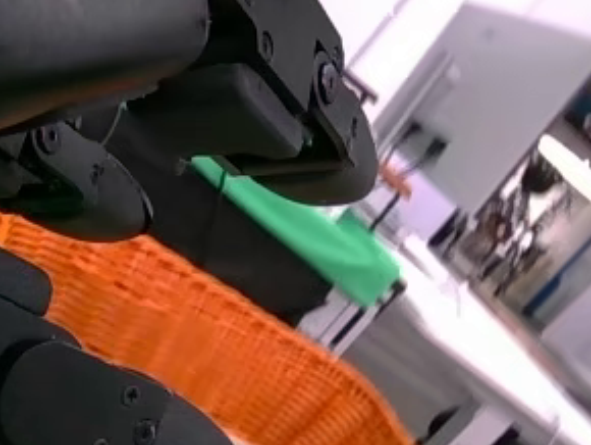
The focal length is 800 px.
Q: Is it more than 54 cm from the camera to the spot at pixel (166,239)? Write 1 for yes and 0 for no.
A: 1
Q: Okay, the spot at pixel (577,21) versus the spot at pixel (253,199): which one's closer to the camera?
A: The spot at pixel (253,199).
Q: How far away does the spot at pixel (176,209) sit from the point where this was shot? Report lengths in cm.
A: Roughly 99.6 cm.
Q: the depth at the spot at pixel (312,301)? Report lengths in cm.
A: Roughly 108.9 cm.
Q: nearer the camera? the spot at pixel (243,252) or the spot at pixel (329,419)
A: The spot at pixel (329,419).
